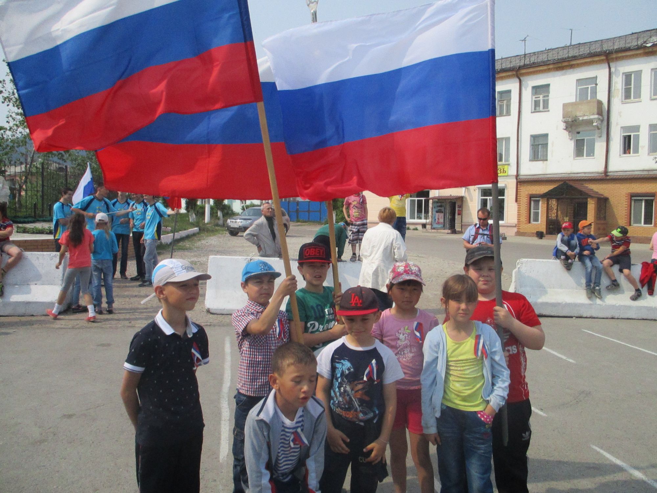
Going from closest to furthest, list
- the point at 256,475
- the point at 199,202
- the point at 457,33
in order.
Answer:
the point at 256,475 < the point at 457,33 < the point at 199,202

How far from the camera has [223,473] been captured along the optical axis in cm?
376

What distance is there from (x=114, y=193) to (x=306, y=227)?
29.6 m

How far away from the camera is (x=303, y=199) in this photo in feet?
12.2

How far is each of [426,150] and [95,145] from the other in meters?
2.20

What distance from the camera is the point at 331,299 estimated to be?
348cm

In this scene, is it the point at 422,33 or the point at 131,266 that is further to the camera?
the point at 131,266

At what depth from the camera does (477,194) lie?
40094mm

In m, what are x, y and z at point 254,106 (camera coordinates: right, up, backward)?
(-0.55, 1.04, -3.77)

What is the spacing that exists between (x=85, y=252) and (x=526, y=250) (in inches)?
765

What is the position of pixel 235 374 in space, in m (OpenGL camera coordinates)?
(-1.08, -1.48, -5.86)

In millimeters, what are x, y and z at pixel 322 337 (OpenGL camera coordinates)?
(-37, -584, -3242)

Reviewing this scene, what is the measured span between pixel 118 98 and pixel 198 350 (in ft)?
5.65

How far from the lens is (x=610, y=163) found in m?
33.8

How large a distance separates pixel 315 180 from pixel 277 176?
0.40 meters

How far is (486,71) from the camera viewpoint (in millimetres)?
3305

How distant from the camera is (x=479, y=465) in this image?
112 inches

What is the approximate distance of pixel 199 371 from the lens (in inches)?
234

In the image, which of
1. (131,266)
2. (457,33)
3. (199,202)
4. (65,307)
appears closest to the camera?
(457,33)

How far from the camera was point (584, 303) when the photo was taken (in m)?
9.19

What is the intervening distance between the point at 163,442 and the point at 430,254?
58.4 feet

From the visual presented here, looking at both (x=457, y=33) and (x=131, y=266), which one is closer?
(x=457, y=33)

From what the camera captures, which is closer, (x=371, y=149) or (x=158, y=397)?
(x=158, y=397)
